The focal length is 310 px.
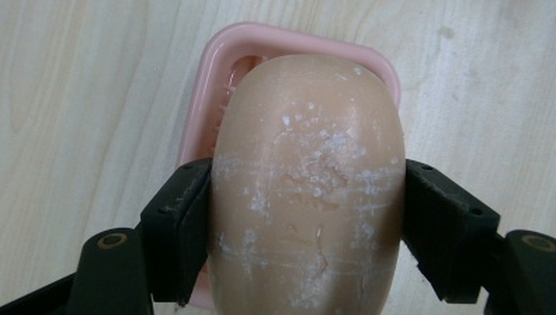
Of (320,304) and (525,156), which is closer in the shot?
(320,304)

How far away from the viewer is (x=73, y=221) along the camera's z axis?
0.535 feet

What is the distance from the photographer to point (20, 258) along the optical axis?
0.538 feet

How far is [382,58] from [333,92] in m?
0.065

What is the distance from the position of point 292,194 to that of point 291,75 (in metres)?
0.032

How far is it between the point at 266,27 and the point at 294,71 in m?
0.062

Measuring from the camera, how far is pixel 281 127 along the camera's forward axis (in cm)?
7.6

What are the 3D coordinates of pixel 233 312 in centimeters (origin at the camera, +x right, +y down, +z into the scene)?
(-1.2, 4.1, 8.0)

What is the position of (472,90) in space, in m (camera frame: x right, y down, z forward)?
(0.101, -0.035, 0.158)

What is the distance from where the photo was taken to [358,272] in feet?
0.252

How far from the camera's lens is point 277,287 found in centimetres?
7.5

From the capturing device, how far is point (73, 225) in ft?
0.535

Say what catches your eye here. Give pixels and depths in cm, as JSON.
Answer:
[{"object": "soap bar", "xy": [309, 189], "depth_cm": 7.5}]

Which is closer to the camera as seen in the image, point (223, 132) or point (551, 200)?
point (223, 132)

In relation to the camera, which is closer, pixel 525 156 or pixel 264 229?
pixel 264 229

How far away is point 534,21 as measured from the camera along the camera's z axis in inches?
6.16

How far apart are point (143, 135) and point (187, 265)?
0.109 metres

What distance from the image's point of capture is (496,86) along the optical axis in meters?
0.157
